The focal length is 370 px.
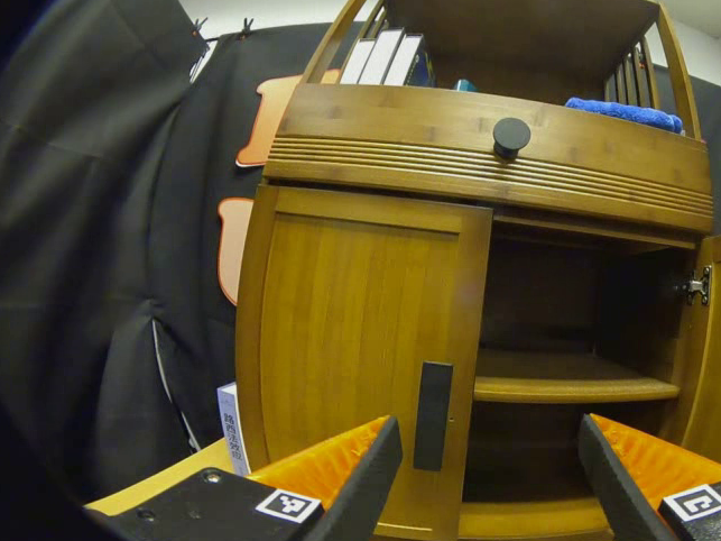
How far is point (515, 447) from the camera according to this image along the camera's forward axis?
2.158 feet

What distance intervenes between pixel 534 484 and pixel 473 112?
2.261 ft

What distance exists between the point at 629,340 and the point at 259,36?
55.39 inches

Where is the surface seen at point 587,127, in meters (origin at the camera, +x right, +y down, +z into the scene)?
(0.252, -0.194, 0.325)

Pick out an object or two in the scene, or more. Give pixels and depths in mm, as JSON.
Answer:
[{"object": "dark vertical handle", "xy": [433, 415], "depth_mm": 336}, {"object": "blue cloth", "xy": [624, 112], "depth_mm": 330}, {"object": "wooden shoe cabinet", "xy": [495, 164], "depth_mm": 350}, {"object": "white box", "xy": [229, 425], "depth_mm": 549}, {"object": "inner shelf", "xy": [573, 387], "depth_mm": 344}]

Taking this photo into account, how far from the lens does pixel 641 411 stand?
0.362m

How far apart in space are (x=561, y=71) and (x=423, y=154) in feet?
2.134

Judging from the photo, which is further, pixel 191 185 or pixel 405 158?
pixel 191 185

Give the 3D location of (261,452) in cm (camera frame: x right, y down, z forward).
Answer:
(-15.8, 27.0, 41.9)

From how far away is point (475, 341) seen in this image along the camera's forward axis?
35.7cm

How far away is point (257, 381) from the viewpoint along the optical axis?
0.418 meters

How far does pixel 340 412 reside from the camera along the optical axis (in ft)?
1.300

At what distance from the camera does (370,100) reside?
40.0 centimetres

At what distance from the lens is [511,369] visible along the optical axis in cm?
44.7

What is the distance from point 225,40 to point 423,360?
133.8cm

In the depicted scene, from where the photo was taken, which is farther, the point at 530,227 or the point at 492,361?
the point at 492,361

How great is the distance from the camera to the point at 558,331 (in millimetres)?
610
